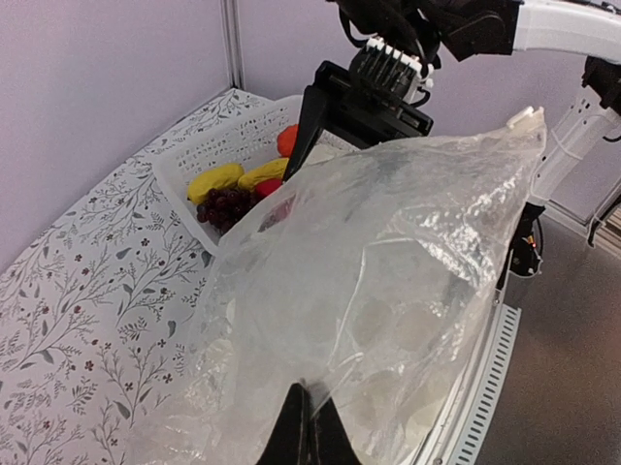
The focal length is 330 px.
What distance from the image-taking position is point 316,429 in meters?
0.069

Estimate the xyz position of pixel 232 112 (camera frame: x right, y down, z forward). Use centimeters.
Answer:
(-18.9, -28.9, 78.1)

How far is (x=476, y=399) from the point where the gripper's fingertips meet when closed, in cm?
42.6

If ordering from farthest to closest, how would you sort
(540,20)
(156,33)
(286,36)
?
(286,36)
(156,33)
(540,20)

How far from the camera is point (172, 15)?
601 millimetres

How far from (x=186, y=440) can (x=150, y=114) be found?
682mm

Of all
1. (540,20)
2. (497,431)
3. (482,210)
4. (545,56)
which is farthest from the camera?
(545,56)

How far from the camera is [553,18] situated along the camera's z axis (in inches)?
8.22

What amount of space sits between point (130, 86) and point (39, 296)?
47.2 centimetres

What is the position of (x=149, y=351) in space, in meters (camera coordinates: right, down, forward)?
(-0.230, 0.179, 0.423)

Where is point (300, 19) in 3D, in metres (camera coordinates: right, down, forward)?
(-0.017, -0.487, 0.668)

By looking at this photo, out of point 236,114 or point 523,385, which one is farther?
point 236,114

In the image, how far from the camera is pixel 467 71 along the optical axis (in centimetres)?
56.9

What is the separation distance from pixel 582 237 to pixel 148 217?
0.922m

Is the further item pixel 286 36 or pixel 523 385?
pixel 286 36

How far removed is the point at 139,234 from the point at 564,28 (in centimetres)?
68.0

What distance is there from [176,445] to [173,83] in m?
0.749

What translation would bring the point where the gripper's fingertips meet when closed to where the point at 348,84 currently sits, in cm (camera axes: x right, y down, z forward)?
(3.1, -16.3, 14.5)

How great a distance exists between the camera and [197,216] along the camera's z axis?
1.676ft

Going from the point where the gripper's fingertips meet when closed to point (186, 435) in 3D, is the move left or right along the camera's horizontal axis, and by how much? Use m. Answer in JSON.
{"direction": "left", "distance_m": 0.155}

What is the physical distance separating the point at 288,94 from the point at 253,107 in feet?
0.382

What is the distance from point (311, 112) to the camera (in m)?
0.236

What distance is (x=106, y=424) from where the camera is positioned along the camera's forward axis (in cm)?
34.7

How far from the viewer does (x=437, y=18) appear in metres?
0.230

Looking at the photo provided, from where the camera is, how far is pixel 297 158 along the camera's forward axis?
0.797 feet

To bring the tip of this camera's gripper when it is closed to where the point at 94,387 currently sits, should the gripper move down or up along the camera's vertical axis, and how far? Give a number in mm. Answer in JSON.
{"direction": "down", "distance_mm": 182}

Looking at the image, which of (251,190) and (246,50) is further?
(246,50)
